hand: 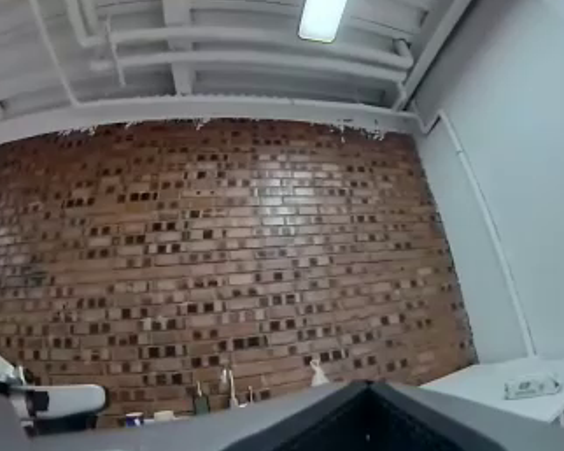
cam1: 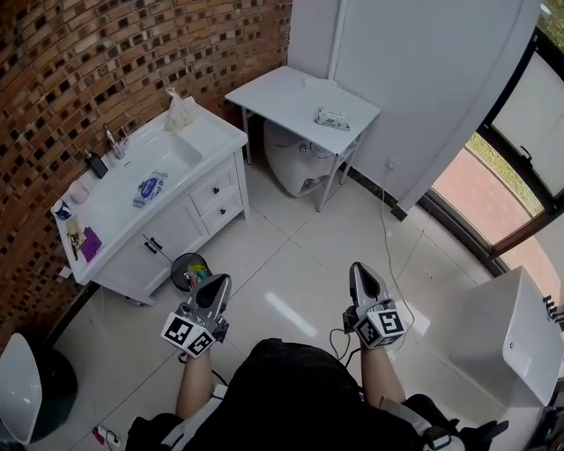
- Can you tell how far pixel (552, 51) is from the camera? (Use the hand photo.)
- 0.65 m or so.
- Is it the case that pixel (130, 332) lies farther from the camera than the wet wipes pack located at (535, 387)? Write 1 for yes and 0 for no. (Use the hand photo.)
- 1
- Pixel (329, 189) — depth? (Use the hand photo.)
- It's about 1.57 m away.
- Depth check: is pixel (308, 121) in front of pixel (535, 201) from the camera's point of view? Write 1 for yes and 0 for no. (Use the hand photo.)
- 0
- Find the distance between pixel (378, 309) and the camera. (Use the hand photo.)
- It's 1.27 m away.
